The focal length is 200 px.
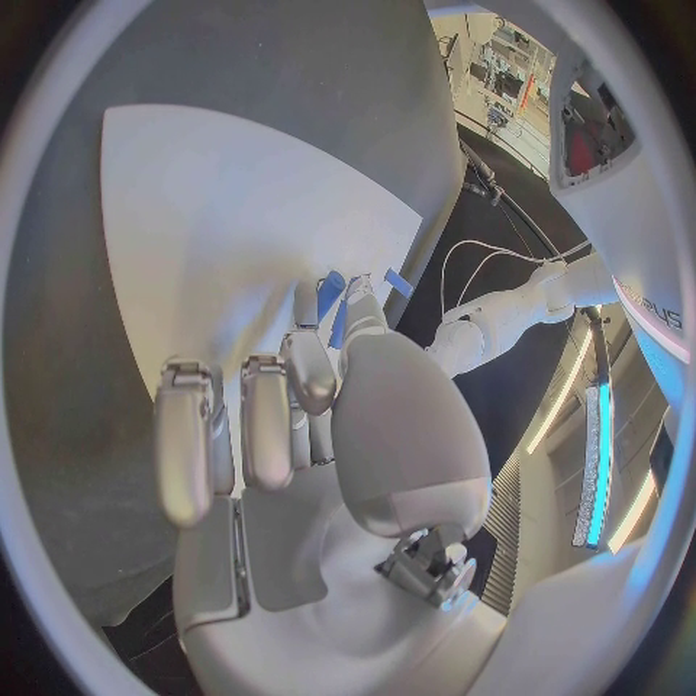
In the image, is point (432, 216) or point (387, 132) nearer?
point (387, 132)

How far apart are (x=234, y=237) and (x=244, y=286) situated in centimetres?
2.5

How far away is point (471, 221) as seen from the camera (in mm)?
579

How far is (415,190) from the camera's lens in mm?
218

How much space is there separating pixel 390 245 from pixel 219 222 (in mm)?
221

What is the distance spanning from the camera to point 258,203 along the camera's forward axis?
0.079 meters

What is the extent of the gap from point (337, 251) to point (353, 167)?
55 millimetres

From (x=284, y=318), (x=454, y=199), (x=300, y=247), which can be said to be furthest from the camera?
(x=454, y=199)

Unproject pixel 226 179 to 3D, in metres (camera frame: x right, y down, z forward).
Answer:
(-0.046, -0.055, 0.060)

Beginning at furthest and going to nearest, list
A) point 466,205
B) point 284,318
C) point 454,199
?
point 466,205 → point 454,199 → point 284,318

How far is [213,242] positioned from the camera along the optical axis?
71 millimetres

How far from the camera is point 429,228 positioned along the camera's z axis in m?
0.392

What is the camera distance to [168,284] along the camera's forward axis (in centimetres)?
6.1

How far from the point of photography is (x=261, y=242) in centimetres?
9.2

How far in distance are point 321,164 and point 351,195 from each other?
0.133 ft

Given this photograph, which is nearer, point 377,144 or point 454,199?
point 377,144

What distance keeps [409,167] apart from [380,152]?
73 millimetres

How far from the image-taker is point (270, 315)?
0.128 metres

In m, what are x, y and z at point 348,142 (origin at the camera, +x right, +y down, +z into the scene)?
(0.005, -0.105, 0.099)

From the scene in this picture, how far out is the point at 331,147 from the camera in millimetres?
92

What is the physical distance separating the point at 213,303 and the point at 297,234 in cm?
5.9

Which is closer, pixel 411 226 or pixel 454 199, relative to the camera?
pixel 411 226

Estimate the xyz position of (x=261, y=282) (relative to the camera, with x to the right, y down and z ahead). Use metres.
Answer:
(-0.046, -0.031, 0.106)
